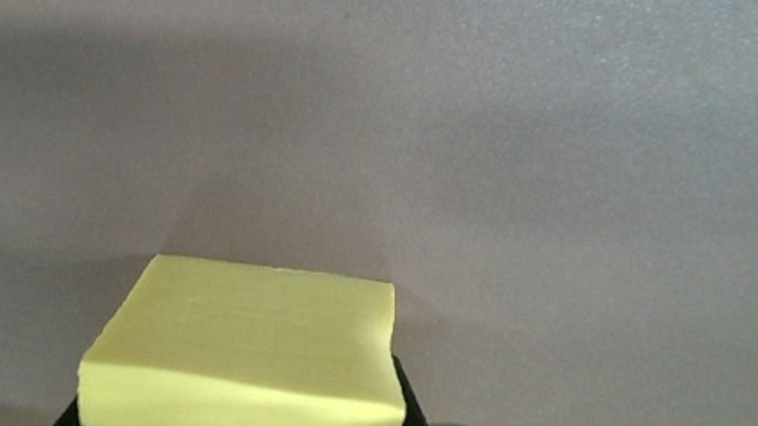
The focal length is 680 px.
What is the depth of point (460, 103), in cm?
16.7
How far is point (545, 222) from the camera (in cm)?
17.0
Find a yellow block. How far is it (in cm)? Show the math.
Pixel: (241, 395)
Edge pixels: (79, 405), (402, 405)
Size in pixels = 402 - 79 = 323 px
True size: about 5.8 cm
Depth = focal length * true size / size in pixels = 680 * 5.8 / 323 = 12.2 cm
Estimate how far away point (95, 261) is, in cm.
17.9
